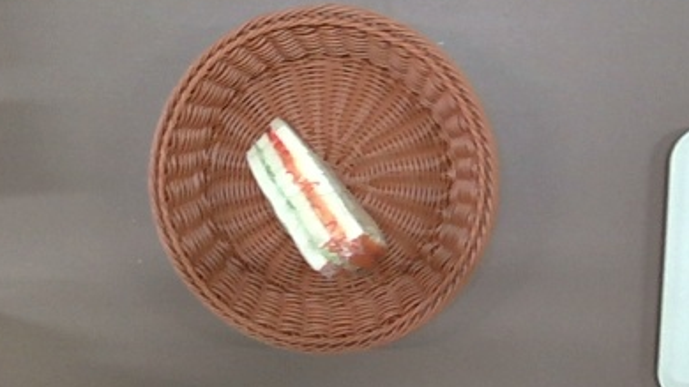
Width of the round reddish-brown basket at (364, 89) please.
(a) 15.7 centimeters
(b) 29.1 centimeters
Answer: b
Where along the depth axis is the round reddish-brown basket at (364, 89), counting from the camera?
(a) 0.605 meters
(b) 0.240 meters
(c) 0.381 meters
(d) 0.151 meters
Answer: a
